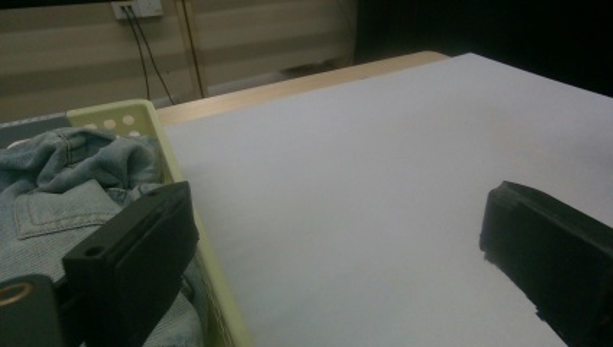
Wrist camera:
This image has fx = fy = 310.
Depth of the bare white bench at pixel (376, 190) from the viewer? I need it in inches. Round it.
12 inches
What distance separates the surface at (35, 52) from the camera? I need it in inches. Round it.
43 inches
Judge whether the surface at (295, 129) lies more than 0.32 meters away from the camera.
yes
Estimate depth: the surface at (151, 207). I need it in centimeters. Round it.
7 centimeters
